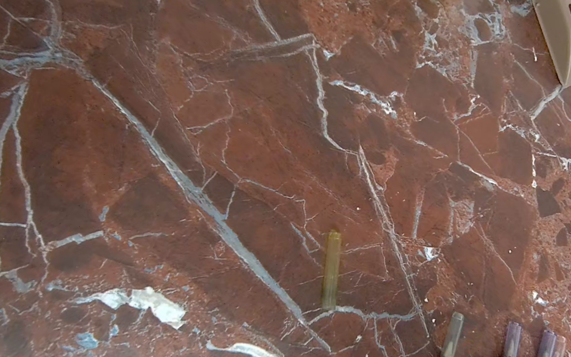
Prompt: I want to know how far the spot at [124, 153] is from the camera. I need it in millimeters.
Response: 219 mm

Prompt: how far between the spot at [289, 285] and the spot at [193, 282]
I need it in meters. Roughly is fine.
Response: 0.06 m

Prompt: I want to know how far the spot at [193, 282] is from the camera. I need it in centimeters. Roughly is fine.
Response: 21 cm

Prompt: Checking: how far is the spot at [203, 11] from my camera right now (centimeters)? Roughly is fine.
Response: 24 cm

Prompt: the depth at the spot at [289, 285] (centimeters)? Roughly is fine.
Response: 22 cm

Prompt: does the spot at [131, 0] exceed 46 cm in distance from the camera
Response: no

